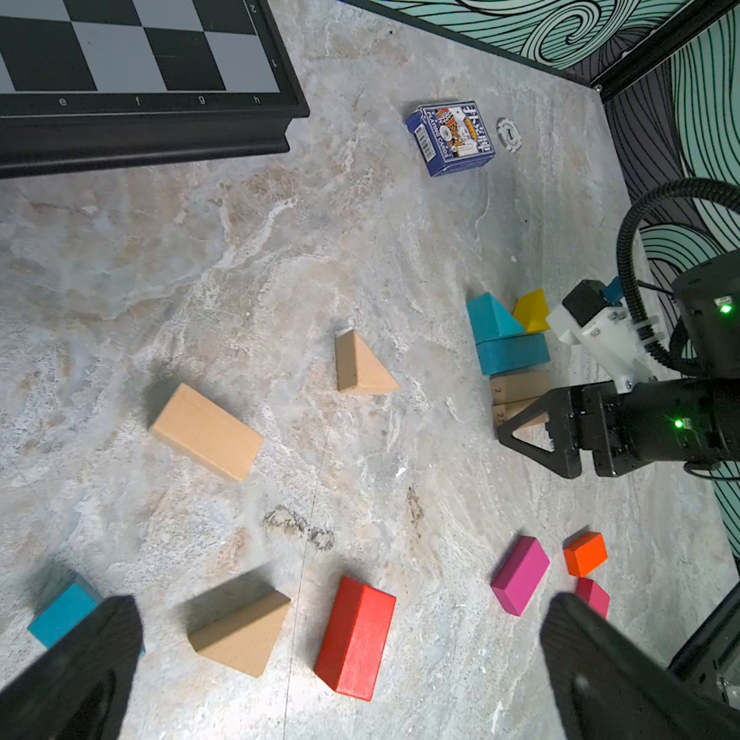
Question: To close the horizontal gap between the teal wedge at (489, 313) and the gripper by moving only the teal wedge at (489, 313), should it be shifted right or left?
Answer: left

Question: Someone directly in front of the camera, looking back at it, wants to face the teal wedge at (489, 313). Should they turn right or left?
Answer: left

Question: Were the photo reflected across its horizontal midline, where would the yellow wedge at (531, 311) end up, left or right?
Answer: right

